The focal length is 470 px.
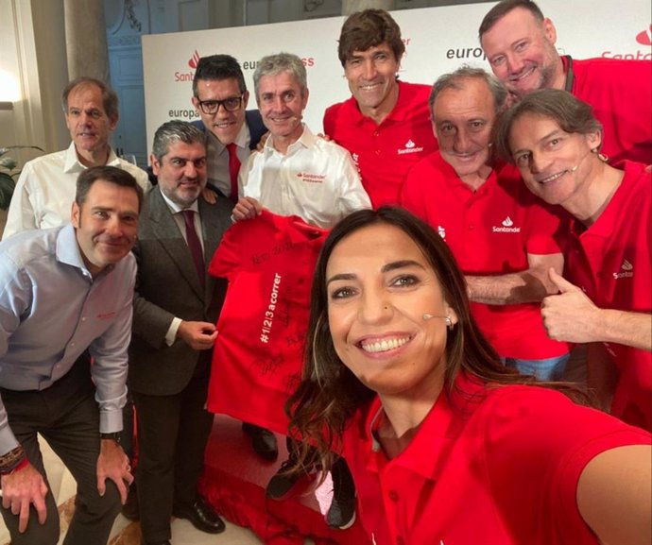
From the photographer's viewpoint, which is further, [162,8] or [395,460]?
[162,8]

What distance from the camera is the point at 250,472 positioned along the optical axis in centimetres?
214

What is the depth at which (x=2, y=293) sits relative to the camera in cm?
136

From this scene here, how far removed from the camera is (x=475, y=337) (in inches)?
35.6

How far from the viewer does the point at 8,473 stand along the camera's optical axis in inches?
56.4

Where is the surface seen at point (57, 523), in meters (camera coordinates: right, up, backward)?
(-0.89, -0.83, -1.55)

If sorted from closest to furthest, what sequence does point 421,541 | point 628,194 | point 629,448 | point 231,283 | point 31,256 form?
1. point 629,448
2. point 421,541
3. point 628,194
4. point 31,256
5. point 231,283

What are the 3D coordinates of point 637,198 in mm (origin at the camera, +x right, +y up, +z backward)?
(723, 171, -1082)

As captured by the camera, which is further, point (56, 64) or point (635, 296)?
point (56, 64)

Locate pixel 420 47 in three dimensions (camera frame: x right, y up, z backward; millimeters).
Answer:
(410, 972, -2012)

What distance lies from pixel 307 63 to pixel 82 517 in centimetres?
218

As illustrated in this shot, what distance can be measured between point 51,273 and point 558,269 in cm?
150

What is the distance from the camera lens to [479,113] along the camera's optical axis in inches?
51.7

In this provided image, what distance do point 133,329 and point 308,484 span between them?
96 centimetres

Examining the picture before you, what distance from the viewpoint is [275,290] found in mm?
1717

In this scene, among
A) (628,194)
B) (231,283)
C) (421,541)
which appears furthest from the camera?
(231,283)

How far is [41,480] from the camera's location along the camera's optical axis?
148 cm

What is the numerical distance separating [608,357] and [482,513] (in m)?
0.73

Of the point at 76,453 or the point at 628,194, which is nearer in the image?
the point at 628,194

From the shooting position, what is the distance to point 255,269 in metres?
1.73

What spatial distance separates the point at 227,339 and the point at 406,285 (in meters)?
1.08

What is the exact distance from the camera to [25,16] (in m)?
3.24

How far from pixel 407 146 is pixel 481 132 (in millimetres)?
345
